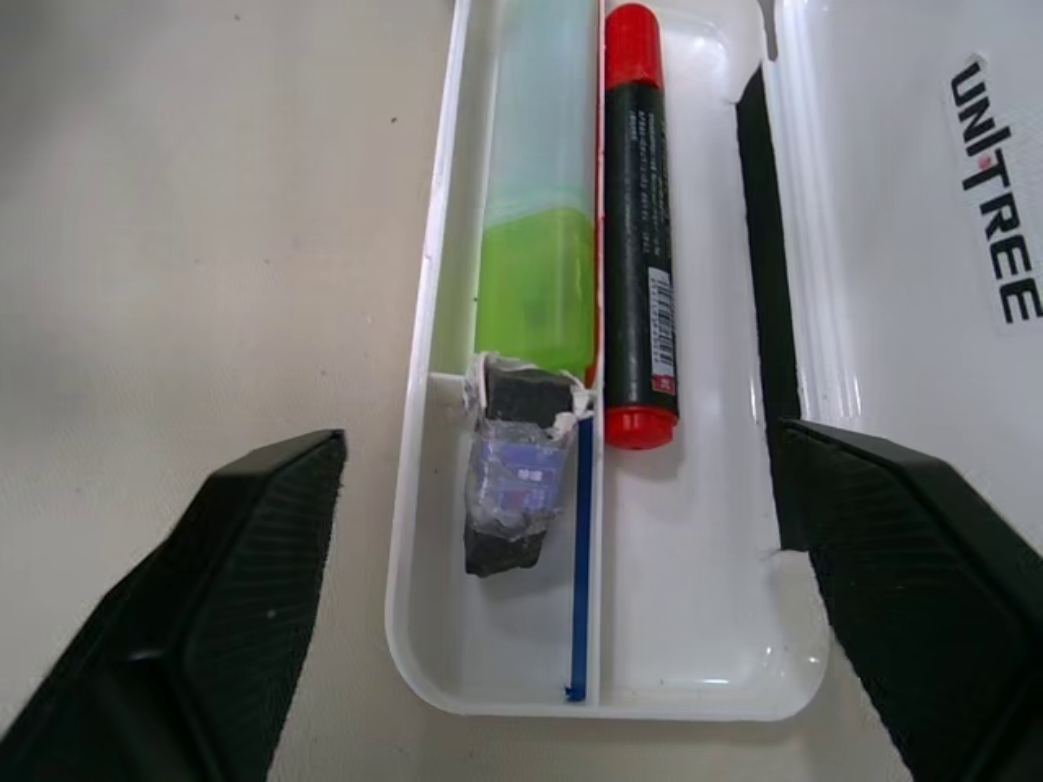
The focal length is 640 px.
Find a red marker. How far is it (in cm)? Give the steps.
Position in the image: (638, 228)
Edge pixels: (603, 228), (670, 226)
Size in the image = sqrt((670 - 603)^2 + (228 - 226)^2) = 67 px
Real size: about 1.6 cm
Depth = focal length * real size / size in the image = 640 * 1.6 / 67 = 15.3 cm
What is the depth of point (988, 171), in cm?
11.1
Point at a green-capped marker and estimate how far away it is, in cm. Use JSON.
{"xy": [540, 212], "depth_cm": 14.1}
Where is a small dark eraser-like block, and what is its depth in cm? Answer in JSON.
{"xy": [512, 473], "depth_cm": 12.1}
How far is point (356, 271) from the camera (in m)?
0.157
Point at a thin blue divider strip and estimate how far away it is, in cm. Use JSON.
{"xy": [579, 572], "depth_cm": 13.5}
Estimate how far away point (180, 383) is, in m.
0.140
